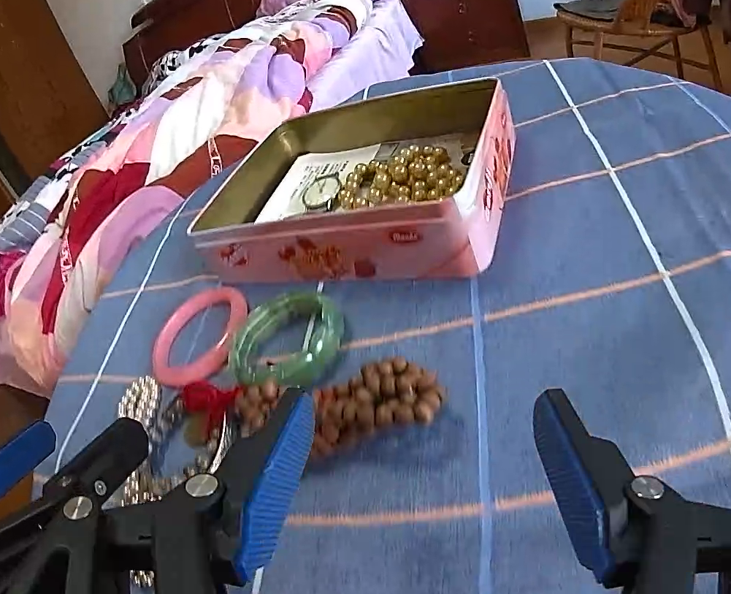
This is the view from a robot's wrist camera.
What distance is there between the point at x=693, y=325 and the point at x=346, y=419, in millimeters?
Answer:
Straight line: 145 millimeters.
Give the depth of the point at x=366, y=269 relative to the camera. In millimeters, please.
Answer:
Estimated at 242 millimeters.
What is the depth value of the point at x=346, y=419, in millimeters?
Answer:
The depth is 172 millimeters.
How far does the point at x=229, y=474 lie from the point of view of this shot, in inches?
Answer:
About 3.2 inches.
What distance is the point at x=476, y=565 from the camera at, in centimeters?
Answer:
Maybe 12.7 centimeters.
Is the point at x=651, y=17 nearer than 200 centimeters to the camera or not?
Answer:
Yep.
